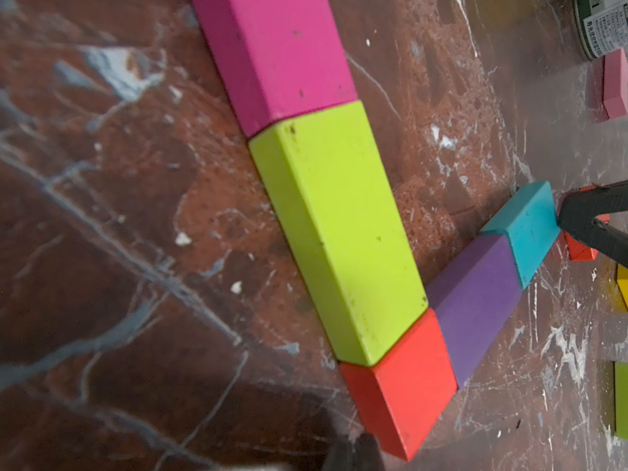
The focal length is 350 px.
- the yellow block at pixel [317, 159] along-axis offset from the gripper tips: 2.0 centimeters.
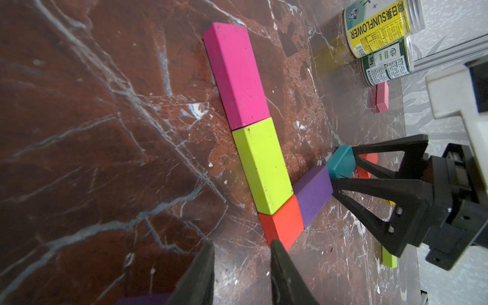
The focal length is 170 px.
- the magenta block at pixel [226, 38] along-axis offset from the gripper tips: 6.1 centimeters.
